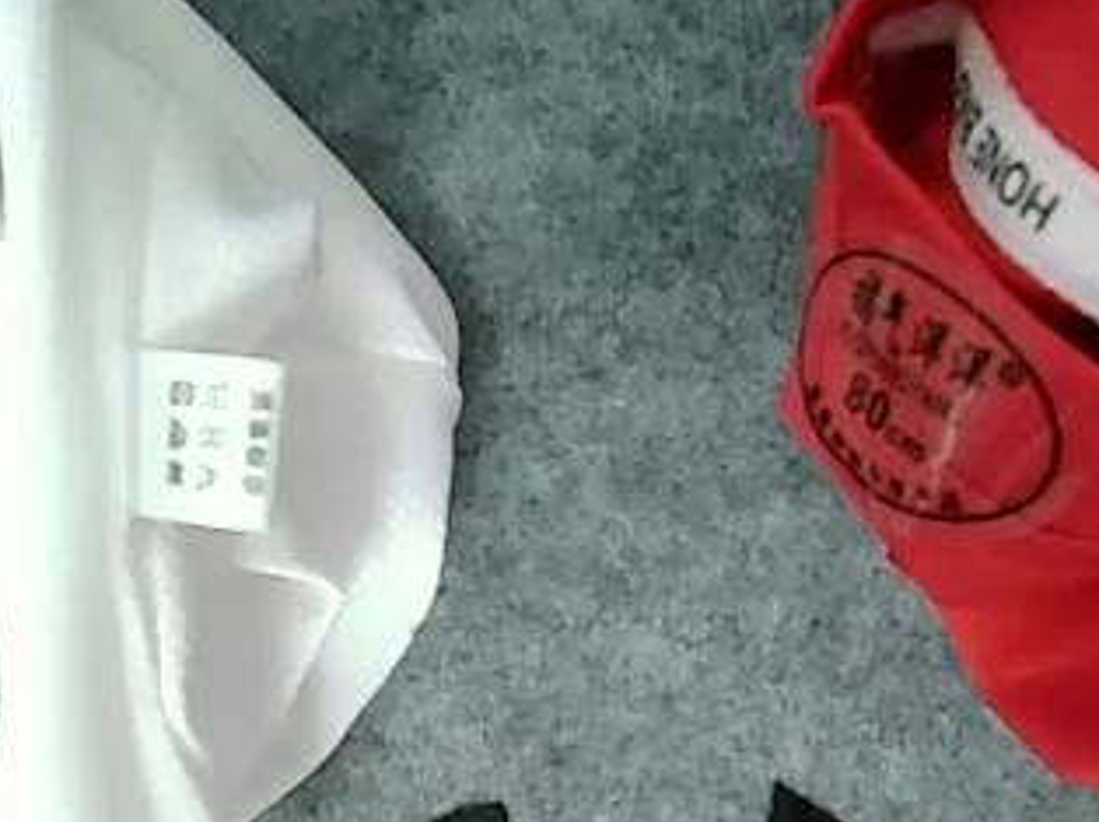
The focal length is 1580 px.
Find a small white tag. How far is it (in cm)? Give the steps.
Pixel: (211, 411)
Endpoints: (199, 524), (215, 353)
Size in pixels = √((215 - 199)² + (524 - 353)²) = 172 px
Real size ≈ 1.4 cm
Distance = focal length · real size / size in pixels = 1580 · 1.4 / 172 = 12.9 cm
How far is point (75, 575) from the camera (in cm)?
12.0
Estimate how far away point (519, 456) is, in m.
0.182
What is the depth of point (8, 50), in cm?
12.7
